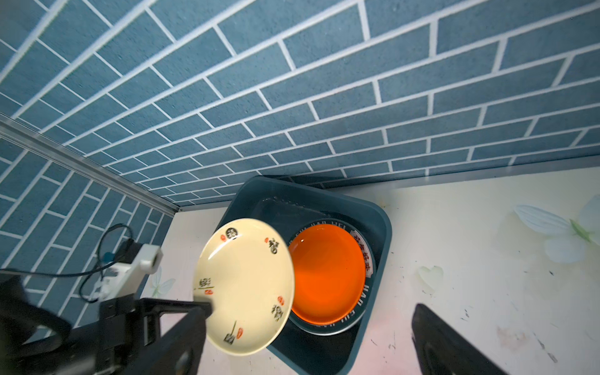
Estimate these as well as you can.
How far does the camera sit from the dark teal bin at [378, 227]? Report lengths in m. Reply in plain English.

Relative to the camera, the dark teal bin at [378, 227] sits at a depth of 0.348 m.

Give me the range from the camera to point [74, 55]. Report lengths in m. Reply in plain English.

The estimated depth of point [74, 55] from the camera is 0.294 m.

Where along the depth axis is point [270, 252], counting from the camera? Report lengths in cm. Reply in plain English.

In camera coordinates, point [270, 252] has a depth of 27.7 cm.

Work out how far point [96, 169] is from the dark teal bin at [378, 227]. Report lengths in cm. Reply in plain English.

Taking depth into account, point [96, 169] and the dark teal bin at [378, 227] are 70.8 cm apart.

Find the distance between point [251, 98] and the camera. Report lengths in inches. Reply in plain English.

In camera coordinates, point [251, 98] has a depth of 12.3 in.

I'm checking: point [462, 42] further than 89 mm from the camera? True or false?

True.

